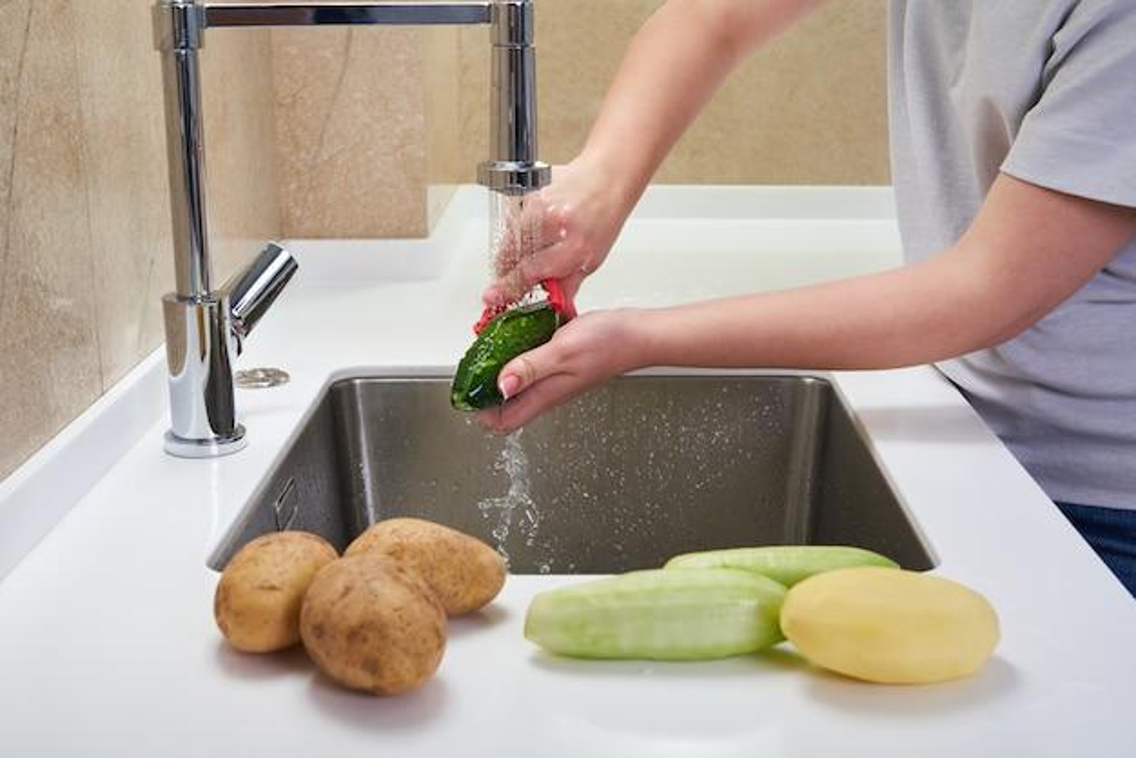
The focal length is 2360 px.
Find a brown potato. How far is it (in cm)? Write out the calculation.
Position in the image: (438, 561)
Edges: (369, 528), (499, 588)
Size in the image = sqrt((499 - 369)^2 + (588 - 528)^2) = 143 px
True size ≈ 7.6 cm
Distance = focal length * true size / size in the image = 2360 * 7.6 / 143 = 125.4 cm
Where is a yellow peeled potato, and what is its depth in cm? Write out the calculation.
Position in the image: (890, 624)
Edges: (781, 613), (997, 637)
Size in the image = sqrt((997 - 781)^2 + (637 - 613)^2) = 217 px
True size ≈ 11.0 cm
Distance = focal length * true size / size in the image = 2360 * 11.0 / 217 = 119.6 cm
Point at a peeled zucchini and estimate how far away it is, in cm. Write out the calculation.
Position in the image: (659, 615)
Edges: (525, 622), (779, 610)
Size in the image = sqrt((779 - 525)^2 + (622 - 610)^2) = 254 px
True size ≈ 13.1 cm
Distance = focal length * true size / size in the image = 2360 * 13.1 / 254 = 121.7 cm
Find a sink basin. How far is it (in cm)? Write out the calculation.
Position in the image: (590, 472)
Edges: (269, 472), (884, 477)
Size in the image = sqrt((884 - 269)^2 + (477 - 472)^2) = 615 px
True size ≈ 45.1 cm
Distance = focal length * true size / size in the image = 2360 * 45.1 / 615 = 173.1 cm
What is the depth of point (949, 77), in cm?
166.9
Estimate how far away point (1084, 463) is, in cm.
160.7
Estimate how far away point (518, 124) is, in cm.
142.7
